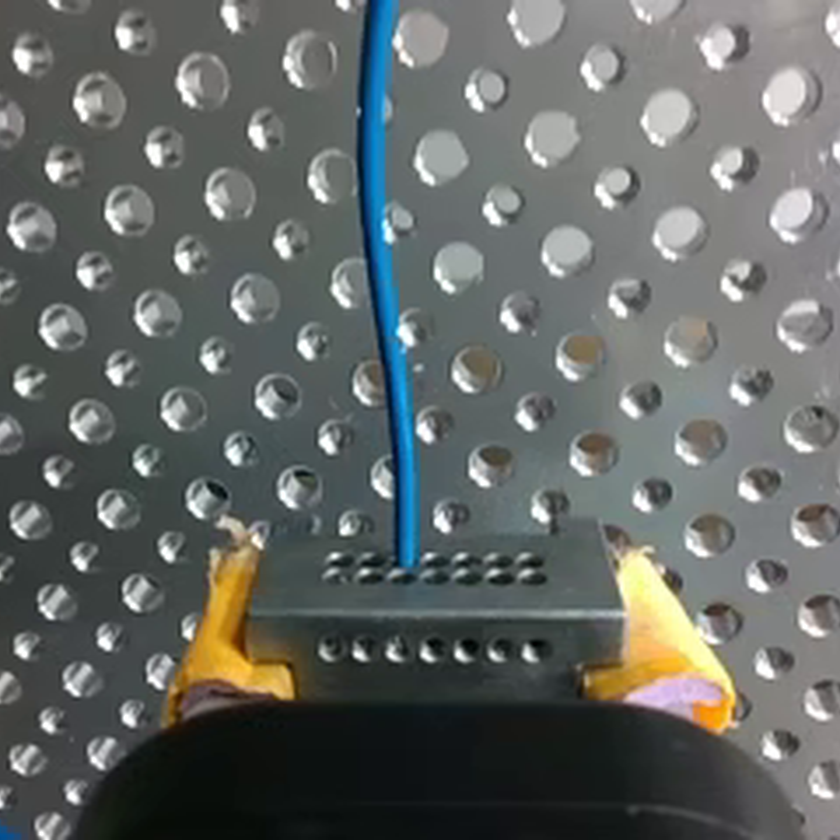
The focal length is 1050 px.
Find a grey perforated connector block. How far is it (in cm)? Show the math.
Pixel: (481, 624)
Opposite edges: (246, 632), (620, 607)
Span in the image = sqrt((620 - 246)^2 + (632 - 607)^2) = 375 px
Actual span: about 4.1 cm
Distance = focal length * actual span / span in the image = 1050 * 4.1 / 375 = 11.5 cm
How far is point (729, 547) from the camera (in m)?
0.209
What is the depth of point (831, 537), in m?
0.207
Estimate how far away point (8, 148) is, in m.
0.199
